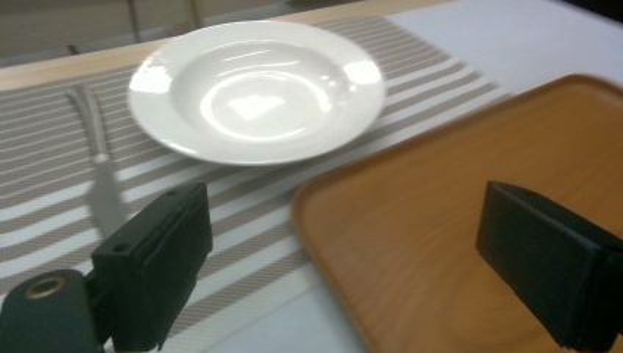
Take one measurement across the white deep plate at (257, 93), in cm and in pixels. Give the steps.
Actual size ≈ 20.3 cm
Edges: (130, 92), (384, 92)
Size in the image = 384 − 130 = 254 px
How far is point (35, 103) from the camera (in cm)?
28.3
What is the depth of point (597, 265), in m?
0.060
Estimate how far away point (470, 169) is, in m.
0.255
